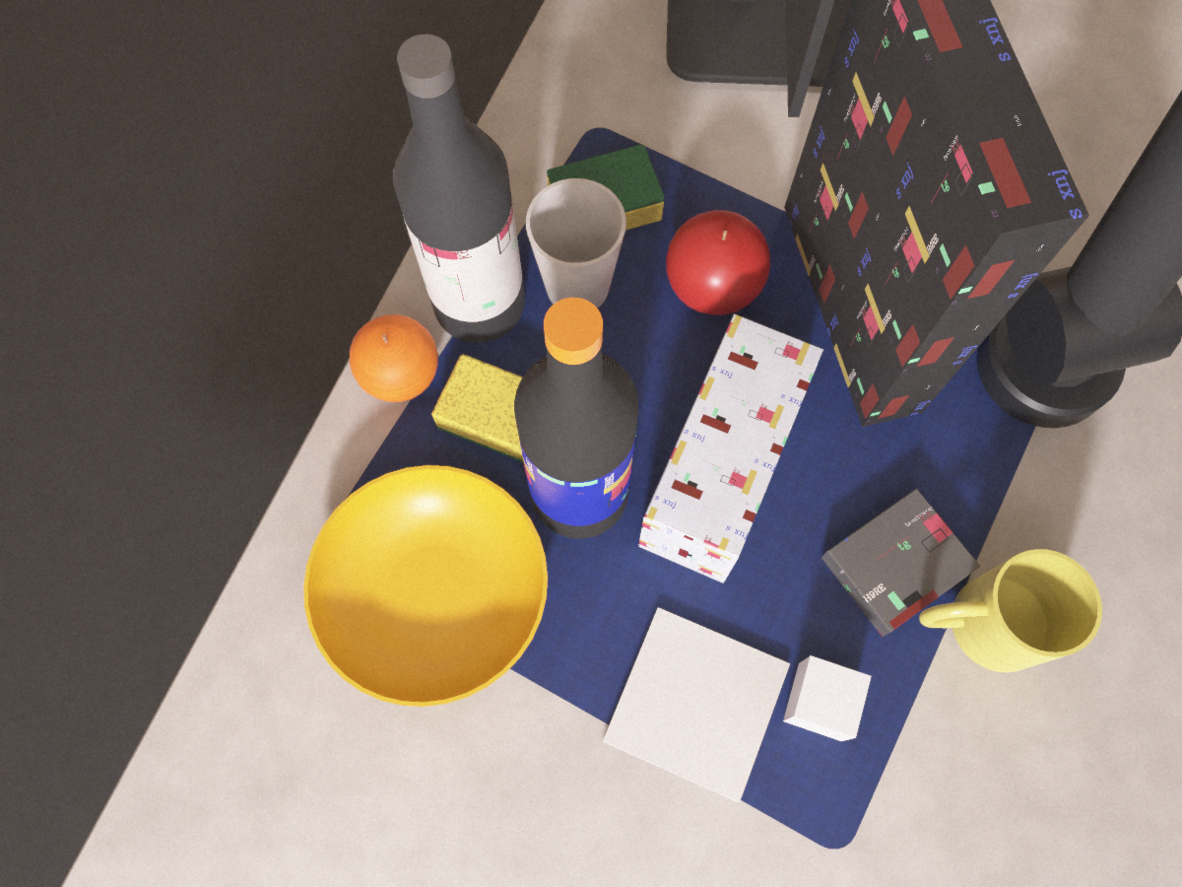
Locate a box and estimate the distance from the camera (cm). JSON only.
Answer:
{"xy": [899, 562], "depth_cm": 77.3}

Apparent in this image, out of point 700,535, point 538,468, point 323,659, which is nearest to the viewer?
point 538,468

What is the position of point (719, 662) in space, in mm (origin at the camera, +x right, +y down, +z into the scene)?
(94, 160, 766)

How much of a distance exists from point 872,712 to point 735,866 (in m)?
0.147

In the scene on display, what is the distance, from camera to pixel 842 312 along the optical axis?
81.5 cm

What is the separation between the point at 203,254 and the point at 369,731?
116.7cm

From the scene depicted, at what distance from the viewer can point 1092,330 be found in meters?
0.724

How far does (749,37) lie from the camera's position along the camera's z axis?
3.099 ft

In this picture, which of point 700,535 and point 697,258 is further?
point 697,258

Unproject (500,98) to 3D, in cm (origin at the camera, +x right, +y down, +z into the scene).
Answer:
(-8.0, -30.7, 93.6)

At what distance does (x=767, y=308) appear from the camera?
867mm

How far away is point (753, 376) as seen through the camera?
2.467ft

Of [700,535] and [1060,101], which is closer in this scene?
[700,535]

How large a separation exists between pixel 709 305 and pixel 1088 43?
46.1 centimetres

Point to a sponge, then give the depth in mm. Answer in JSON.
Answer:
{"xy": [481, 406], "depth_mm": 805}

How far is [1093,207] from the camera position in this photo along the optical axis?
35.41 inches

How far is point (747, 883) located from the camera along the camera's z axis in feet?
2.384

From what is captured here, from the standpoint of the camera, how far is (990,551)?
2.633 ft

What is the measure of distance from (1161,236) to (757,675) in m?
0.391
